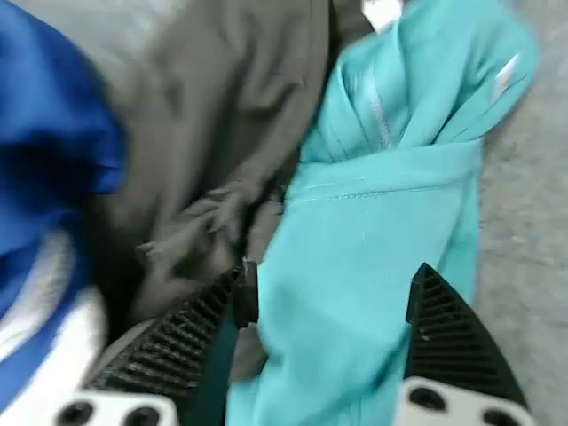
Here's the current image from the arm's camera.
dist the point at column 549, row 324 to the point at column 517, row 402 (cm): 14
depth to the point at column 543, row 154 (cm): 18
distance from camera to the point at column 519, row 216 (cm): 18
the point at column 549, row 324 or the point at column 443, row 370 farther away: point at column 549, row 324
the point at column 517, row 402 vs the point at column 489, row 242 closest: point at column 517, row 402
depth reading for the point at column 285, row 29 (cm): 19
